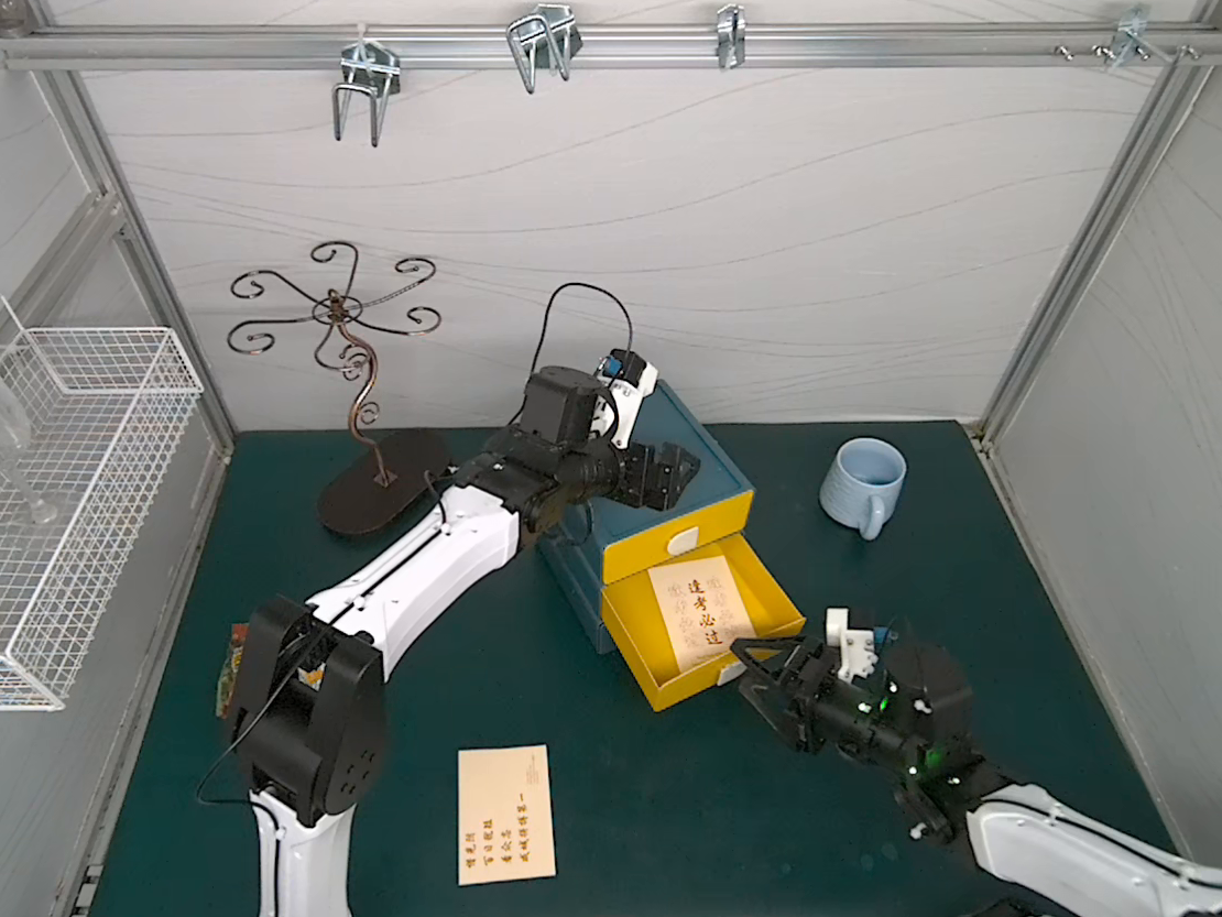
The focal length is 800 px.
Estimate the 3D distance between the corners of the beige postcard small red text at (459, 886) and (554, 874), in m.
0.098
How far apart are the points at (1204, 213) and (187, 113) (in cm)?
111.1
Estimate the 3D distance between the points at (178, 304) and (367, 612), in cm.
75.2
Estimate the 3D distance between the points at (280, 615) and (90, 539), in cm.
23.6
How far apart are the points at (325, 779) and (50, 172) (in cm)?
77.9
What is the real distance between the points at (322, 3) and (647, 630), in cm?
74.4
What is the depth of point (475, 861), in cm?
83.5
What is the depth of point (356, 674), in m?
0.491
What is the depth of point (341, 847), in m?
0.604
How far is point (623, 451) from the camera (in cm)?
79.0
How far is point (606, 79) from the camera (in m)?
0.862
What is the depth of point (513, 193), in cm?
96.9
